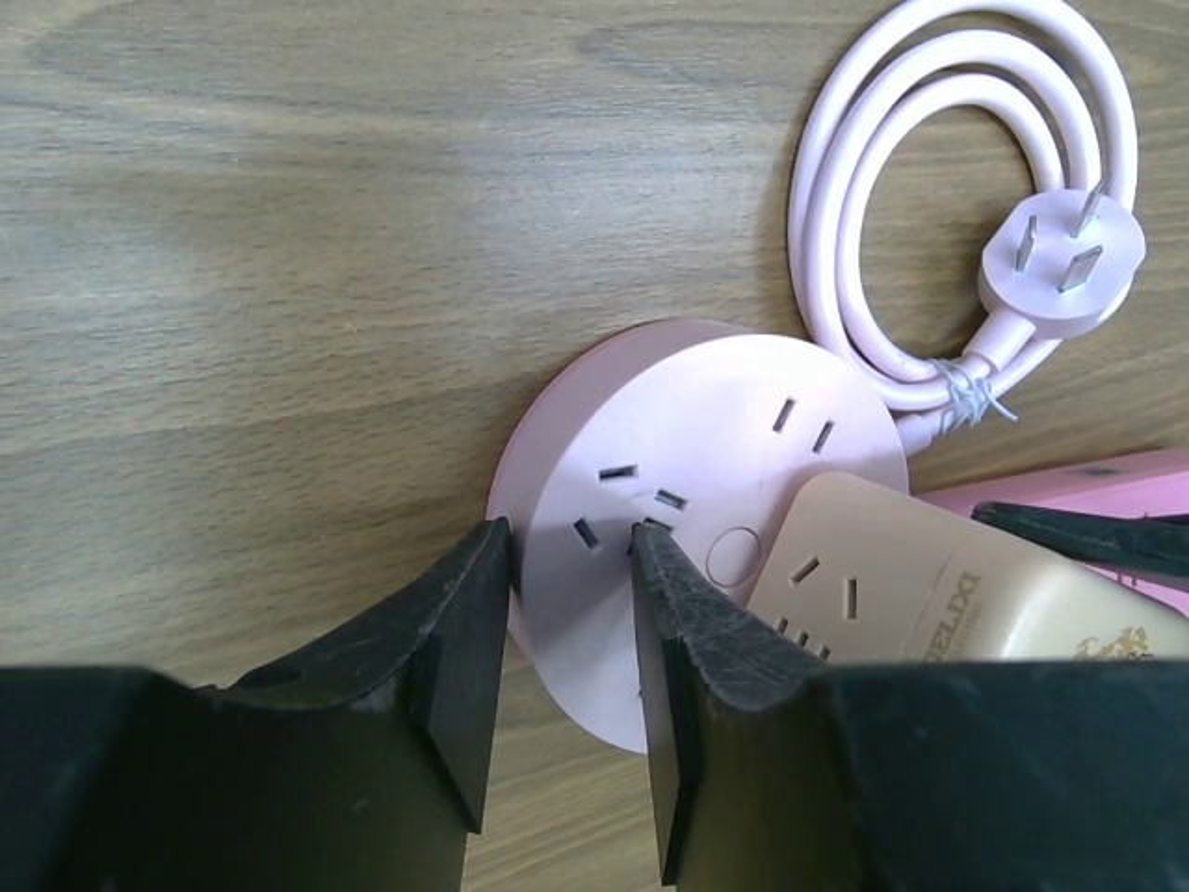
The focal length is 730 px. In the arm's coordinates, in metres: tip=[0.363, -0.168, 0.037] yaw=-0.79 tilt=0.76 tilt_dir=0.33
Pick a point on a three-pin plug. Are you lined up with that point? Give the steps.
Three-pin plug: pixel (1061, 259)
Spot straight below the gripper: (571, 535)
Error right in the picture ≈ 0.140 m
Error up in the picture ≈ 0.057 m
Picture right, in the arm's axes = (cos(yaw), sin(yaw)) = (cos(-0.79), sin(-0.79)) = (0.704, -0.710)
Picture up, in the arm's axes = (-sin(yaw), cos(yaw)) = (0.710, 0.704)
Move = error right × picture right + error up × picture up = 0.140 × (0.704, -0.710) + 0.057 × (0.710, 0.704) = (0.139, -0.059) m
Target = tip + move = (0.363, -0.168) + (0.139, -0.059) = (0.502, -0.227) m
Length of the move = √(0.139² + (-0.059)²) = 0.151 m
Lined up (within 0.02 m)? 0.151 ≥ 0.02, so no
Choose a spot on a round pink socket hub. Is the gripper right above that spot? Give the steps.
Round pink socket hub: pixel (695, 439)
Spot straight below the gripper: (571, 535)
Error right in the picture ≈ 0.025 m
Error up in the picture ≈ 0.019 m
Picture right, in the arm's axes = (cos(yaw), sin(yaw)) = (cos(-0.79), sin(-0.79)) = (0.704, -0.710)
Picture up, in the arm's axes = (-sin(yaw), cos(yaw)) = (0.710, 0.704)
Move = error right × picture right + error up × picture up = 0.025 × (0.704, -0.710) + 0.019 × (0.710, 0.704) = (0.031, -0.004) m
Target = tip + move = (0.363, -0.168) + (0.031, -0.004) = (0.394, -0.172) m
Length of the move = √(0.031² + (-0.004)²) = 0.031 m
Lined up (within 0.02 m)? 0.031 ≥ 0.02, so no
